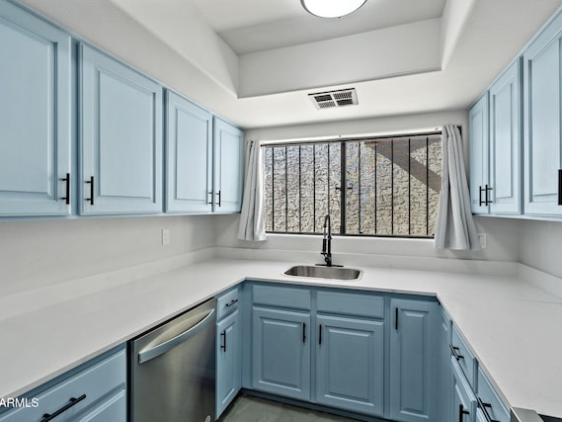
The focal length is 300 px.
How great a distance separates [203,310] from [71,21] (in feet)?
4.82

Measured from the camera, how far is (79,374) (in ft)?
3.34

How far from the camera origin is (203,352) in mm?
1690

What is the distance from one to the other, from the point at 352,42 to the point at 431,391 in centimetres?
218

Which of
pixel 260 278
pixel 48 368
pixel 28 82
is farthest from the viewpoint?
pixel 260 278

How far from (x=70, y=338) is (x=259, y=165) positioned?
6.59 feet

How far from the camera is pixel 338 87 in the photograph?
6.21 ft

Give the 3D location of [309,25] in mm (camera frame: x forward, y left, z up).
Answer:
(1801, -173, 1119)

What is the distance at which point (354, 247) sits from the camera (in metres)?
2.62

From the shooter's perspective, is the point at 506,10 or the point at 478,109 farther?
the point at 478,109

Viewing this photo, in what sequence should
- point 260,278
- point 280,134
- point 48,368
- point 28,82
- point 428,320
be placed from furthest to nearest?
point 280,134 → point 260,278 → point 428,320 → point 28,82 → point 48,368

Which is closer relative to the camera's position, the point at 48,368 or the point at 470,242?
the point at 48,368

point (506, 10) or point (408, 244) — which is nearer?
point (506, 10)

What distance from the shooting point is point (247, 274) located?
225cm

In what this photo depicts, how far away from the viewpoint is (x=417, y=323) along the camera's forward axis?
1.83m

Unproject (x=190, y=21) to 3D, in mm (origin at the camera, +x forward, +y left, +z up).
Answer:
(1618, 490, 1024)

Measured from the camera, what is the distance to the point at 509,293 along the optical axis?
5.84ft

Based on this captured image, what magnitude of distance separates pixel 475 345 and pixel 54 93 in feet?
6.31

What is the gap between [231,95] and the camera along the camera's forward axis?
205cm

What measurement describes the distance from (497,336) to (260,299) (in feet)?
4.58

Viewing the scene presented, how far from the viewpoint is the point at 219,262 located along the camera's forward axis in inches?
108

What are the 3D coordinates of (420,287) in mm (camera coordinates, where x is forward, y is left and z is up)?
(1899, -888, -484)

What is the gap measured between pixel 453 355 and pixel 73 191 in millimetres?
1905
